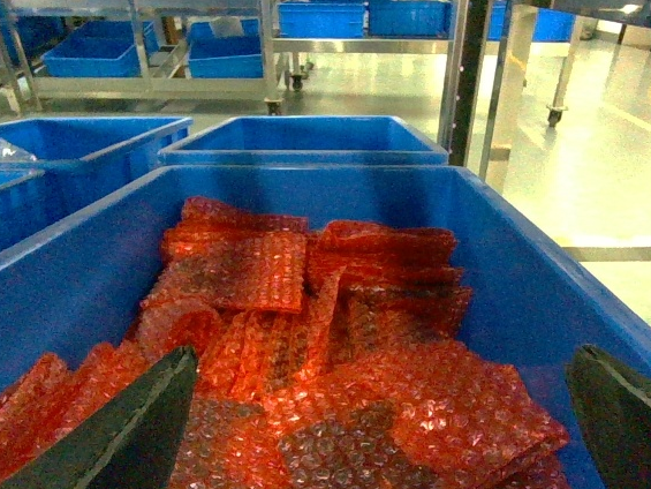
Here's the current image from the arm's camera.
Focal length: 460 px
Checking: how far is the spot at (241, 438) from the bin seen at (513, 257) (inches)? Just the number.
9
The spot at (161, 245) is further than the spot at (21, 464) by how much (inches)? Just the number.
11
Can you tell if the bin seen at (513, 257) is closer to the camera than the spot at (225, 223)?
yes
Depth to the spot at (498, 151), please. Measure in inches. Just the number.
31
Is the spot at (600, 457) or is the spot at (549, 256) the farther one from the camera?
spot at (549, 256)
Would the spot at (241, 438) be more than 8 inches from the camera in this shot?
yes
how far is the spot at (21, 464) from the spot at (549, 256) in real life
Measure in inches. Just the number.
12
